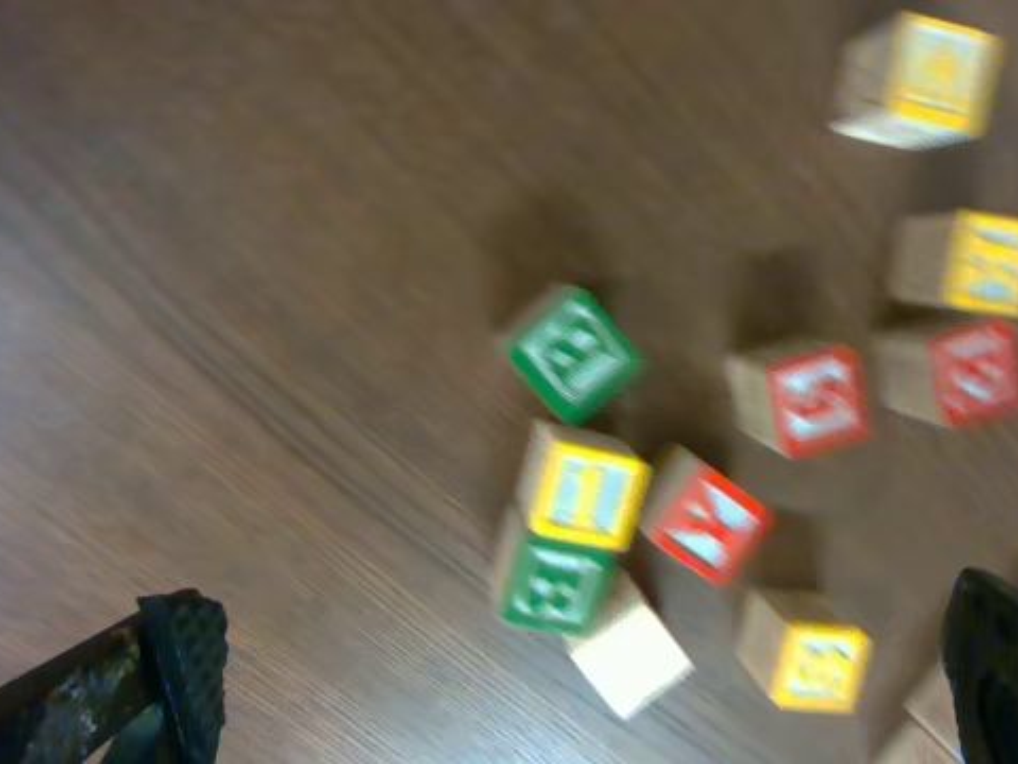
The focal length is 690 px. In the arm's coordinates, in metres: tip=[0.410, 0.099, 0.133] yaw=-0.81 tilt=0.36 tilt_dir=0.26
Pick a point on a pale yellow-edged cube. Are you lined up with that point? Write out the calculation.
Pale yellow-edged cube: pixel (923, 62)
Spot straight below the gripper: (486, 421)
Gap right in the image ≈ 0.134 m
Gap up in the image ≈ 0.116 m
Image right, in the arm's axes = (cos(yaw), sin(yaw)) = (cos(-0.81), sin(-0.81)) = (0.689, -0.724)
Image up, in the arm's axes = (-sin(yaw), cos(yaw)) = (0.724, 0.689)
Move = gap right × image right + gap up × image up = 0.134 × (0.689, -0.724) + 0.116 × (0.724, 0.689) = (0.176, -0.017) m
Goal = tip + move = (0.410, 0.099) + (0.176, -0.017) = (0.586, 0.082) m
Distance to move = √(0.176² + (-0.017)²) = 0.177 m
Lined up (within 0.02 m)? 0.177 ≥ 0.02, so no
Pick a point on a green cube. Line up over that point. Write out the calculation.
Green cube: pixel (573, 357)
Spot straight below the gripper: (486, 421)
Gap right in the image ≈ 0.024 m
Gap up in the image ≈ 0.025 m
Image right, in the arm's axes = (cos(yaw), sin(yaw)) = (cos(-0.81), sin(-0.81)) = (0.689, -0.724)
Image up, in the arm's axes = (-sin(yaw), cos(yaw)) = (0.724, 0.689)
Move = gap right × image right + gap up × image up = 0.024 × (0.689, -0.724) + 0.025 × (0.724, 0.689) = (0.035, 0.000) m
Goal = tip + move = (0.410, 0.099) + (0.035, 0.000) = (0.445, 0.099) m
Distance to move = √(0.035² + 0.000²) = 0.035 m
Already lined up (within 0.02 m)? 0.035 ≥ 0.02, so no
